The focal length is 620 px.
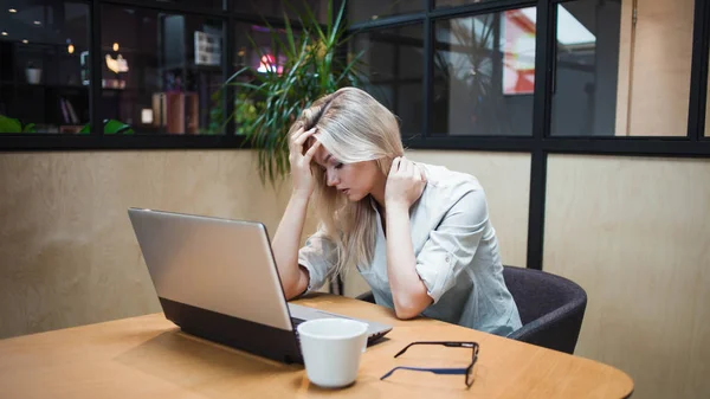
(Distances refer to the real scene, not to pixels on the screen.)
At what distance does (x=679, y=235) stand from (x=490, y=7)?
4.22 feet

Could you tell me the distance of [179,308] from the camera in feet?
3.96

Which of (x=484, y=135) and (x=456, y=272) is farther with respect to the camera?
(x=484, y=135)

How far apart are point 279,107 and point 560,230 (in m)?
1.45

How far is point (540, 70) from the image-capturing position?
2.66m

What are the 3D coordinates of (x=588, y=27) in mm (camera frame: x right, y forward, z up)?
(1480, 3918, 1086)

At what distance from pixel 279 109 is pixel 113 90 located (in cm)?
256

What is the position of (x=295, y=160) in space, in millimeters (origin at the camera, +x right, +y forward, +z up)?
(-161, 1663, 105)

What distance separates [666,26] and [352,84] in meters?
1.49

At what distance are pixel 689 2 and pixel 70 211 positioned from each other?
8.97 feet

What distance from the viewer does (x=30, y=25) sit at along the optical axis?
4.74 metres

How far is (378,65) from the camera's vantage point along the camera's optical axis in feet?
12.4

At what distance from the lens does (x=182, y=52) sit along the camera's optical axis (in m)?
5.83

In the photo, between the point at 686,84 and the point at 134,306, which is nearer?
the point at 686,84

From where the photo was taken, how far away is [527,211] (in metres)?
2.76

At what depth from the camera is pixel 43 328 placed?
8.80 feet

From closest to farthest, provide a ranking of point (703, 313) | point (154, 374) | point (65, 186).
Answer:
point (154, 374) < point (703, 313) < point (65, 186)

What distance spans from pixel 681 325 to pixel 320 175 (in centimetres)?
154

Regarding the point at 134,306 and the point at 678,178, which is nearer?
the point at 678,178

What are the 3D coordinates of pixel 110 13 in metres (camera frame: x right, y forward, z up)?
(-2.48, 6.28, 1.89)

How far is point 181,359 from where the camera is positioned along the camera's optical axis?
1.10 metres

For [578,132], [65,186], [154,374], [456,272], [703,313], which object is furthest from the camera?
[578,132]

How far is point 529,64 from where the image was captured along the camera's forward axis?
12.4 ft
